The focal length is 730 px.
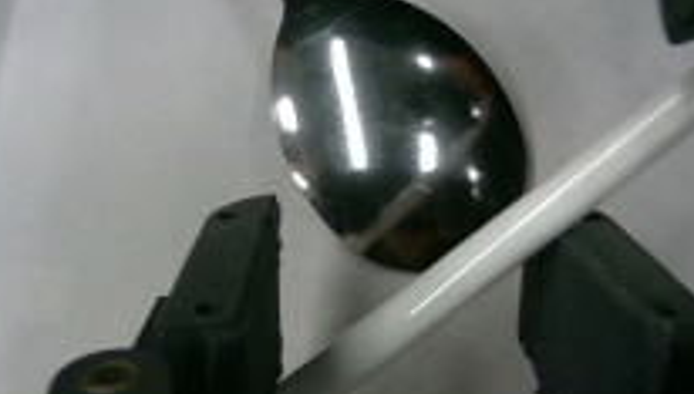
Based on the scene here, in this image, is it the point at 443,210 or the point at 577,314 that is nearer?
the point at 577,314

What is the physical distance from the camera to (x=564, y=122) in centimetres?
12.5

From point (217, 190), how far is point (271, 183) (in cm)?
1.0

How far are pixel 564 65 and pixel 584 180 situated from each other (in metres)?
0.052

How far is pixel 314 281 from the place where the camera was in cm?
12.6

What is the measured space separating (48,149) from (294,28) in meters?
0.058

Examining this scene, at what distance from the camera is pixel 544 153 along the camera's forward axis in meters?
0.124

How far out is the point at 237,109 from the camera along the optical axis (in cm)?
14.0

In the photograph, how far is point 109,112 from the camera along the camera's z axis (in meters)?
0.146

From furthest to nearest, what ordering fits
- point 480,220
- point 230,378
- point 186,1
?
point 186,1 → point 480,220 → point 230,378

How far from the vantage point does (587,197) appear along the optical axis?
0.083 meters

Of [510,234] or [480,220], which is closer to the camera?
[510,234]

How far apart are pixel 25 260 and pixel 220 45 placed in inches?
2.21

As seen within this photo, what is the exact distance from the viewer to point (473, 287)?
0.085 m

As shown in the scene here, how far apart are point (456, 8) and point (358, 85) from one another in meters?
0.029

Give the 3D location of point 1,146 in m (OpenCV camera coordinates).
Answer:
(-0.071, -0.010, 0.149)

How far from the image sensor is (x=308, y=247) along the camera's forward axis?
0.128 metres

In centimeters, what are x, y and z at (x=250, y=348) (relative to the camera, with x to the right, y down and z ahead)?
(-0.9, 1.5, 7.1)

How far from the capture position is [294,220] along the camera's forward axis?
0.130 m

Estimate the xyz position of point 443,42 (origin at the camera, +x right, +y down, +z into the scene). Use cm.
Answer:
(1.6, -2.5, 12.1)

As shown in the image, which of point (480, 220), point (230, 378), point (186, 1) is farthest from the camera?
point (186, 1)

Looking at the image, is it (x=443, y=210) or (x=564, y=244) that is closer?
(x=564, y=244)

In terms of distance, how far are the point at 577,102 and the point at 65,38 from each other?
105 millimetres
